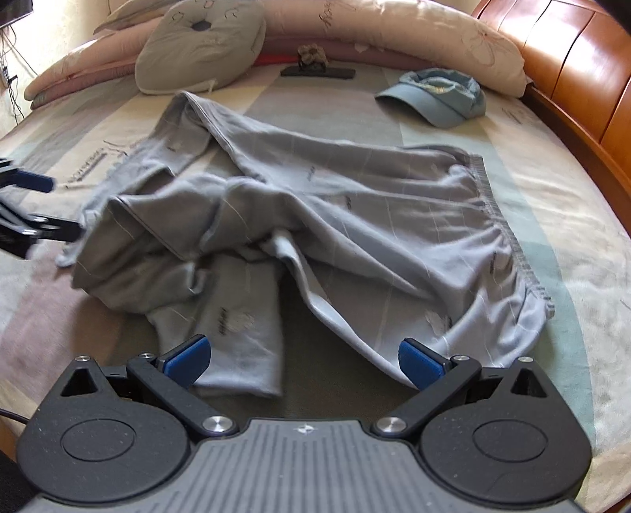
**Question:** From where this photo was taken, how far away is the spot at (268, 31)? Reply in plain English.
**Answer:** Looking through the camera, the spot at (268, 31) is about 557 mm away.

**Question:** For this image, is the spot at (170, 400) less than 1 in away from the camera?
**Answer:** No

